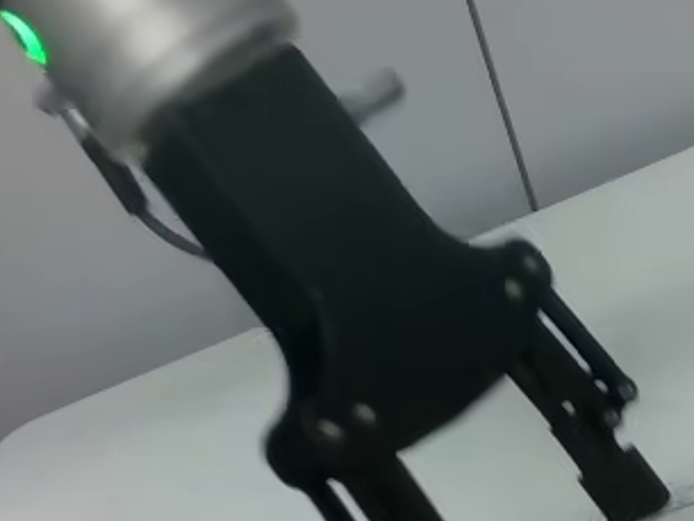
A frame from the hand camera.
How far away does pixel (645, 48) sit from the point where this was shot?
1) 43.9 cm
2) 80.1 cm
2)
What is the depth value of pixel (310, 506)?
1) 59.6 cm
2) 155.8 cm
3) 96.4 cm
1)
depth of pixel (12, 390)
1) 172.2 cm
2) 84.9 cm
2)
